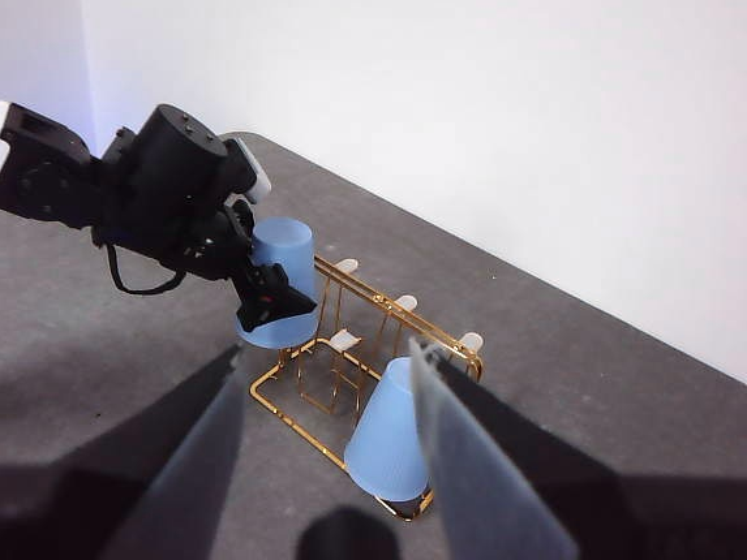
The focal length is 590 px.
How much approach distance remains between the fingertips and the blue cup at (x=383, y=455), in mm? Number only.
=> 300
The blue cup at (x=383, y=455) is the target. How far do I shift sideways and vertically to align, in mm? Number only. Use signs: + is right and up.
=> (+37, -278)
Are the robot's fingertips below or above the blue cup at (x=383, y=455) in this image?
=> above
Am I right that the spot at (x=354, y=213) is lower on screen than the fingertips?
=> no
